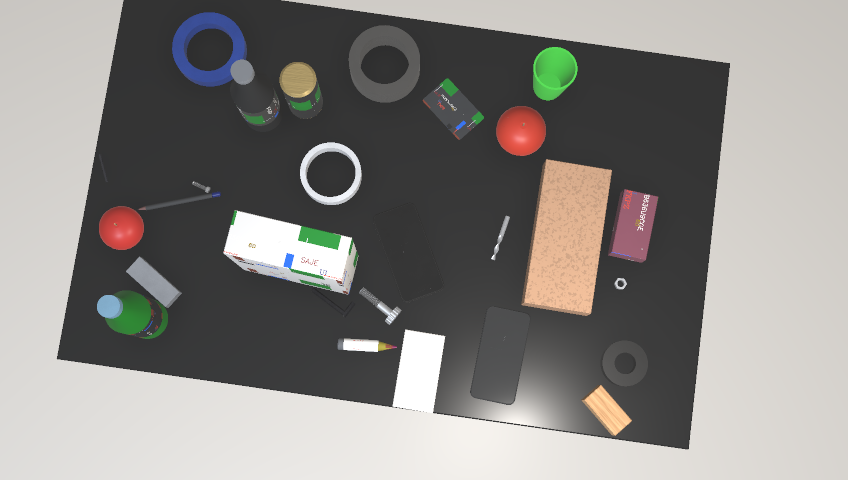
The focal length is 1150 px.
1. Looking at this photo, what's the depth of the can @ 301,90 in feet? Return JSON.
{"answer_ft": 5.4}
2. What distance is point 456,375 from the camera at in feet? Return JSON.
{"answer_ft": 5.7}
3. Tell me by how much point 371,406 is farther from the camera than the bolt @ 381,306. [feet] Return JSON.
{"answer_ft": 2.1}
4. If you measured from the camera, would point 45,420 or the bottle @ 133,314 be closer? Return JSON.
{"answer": "bottle @ 133,314"}
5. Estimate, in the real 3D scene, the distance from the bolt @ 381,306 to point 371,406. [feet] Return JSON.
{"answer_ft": 2.3}
